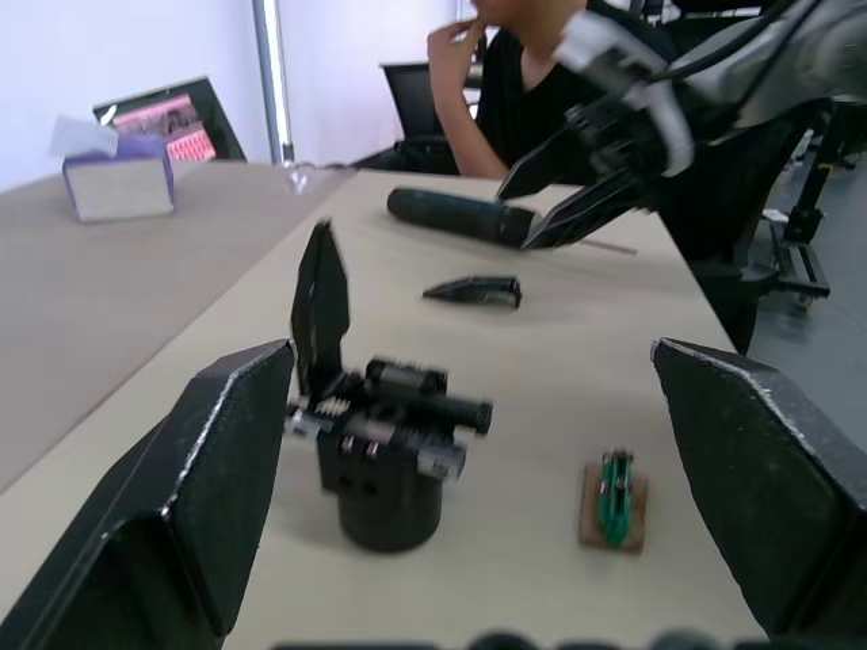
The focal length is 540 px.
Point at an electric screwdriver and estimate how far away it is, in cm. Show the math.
Position in the image: (461, 217)
Edge pixels: (455, 235), (464, 196)
Span in pixels = sqrt((464 - 455)**2 + (235 - 196)**2) = 40 px
Real span ~ 3.9 cm
Depth = focal length * real span / span in pixels = 540 * 3.9 / 40 = 52.6 cm
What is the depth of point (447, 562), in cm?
22.6
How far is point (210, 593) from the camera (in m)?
0.064
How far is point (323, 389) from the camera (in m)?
0.210
